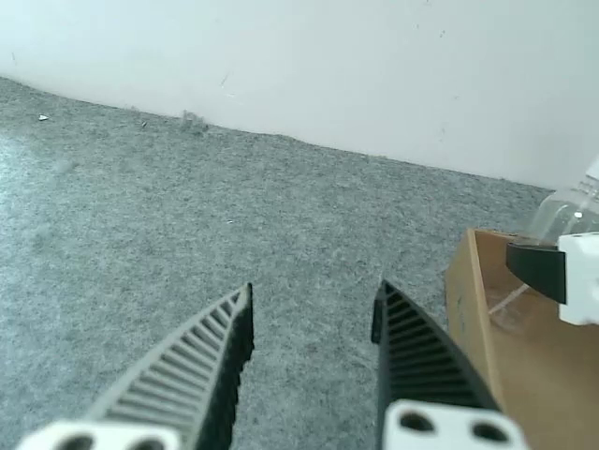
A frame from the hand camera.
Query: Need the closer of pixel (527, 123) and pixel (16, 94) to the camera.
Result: pixel (527, 123)
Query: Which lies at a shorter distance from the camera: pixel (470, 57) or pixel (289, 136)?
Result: pixel (470, 57)
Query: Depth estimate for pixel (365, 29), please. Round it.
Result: 39 centimeters
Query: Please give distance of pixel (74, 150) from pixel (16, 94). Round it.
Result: 15 centimeters
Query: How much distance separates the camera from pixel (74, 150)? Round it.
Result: 43 centimeters
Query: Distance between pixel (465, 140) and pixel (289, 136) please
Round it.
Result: 19 centimeters
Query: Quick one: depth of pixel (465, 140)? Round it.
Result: 44 centimeters
